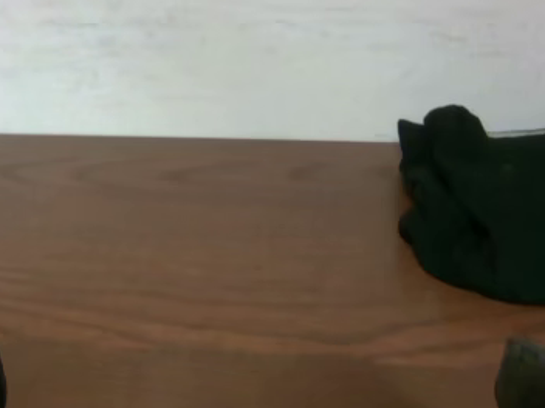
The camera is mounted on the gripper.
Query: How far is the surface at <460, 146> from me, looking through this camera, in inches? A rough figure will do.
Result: around 18 in
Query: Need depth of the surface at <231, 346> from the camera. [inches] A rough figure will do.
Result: around 13 in
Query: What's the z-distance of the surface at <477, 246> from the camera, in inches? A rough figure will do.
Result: around 15 in
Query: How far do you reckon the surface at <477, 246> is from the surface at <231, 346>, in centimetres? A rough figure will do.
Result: around 19 cm
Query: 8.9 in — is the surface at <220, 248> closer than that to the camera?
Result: no
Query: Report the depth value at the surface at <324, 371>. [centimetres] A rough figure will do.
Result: around 31 cm
